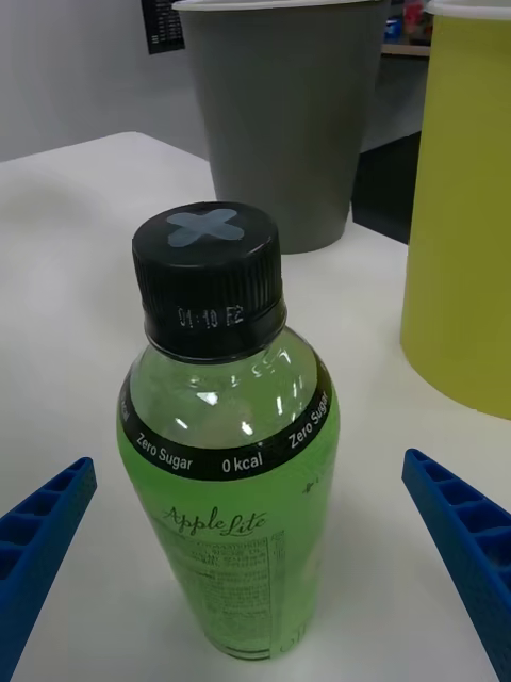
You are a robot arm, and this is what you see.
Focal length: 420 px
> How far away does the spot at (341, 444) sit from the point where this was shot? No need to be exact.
0.29 meters
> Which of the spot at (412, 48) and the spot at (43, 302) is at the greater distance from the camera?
The spot at (412, 48)
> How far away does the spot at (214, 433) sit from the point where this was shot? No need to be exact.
0.09 meters
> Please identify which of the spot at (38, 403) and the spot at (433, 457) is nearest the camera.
The spot at (433, 457)
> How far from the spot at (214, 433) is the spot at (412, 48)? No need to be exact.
2.06 meters
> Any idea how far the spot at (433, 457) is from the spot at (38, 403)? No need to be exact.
0.29 meters
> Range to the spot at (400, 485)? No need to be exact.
0.26 meters
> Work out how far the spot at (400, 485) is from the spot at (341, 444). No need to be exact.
0.05 meters
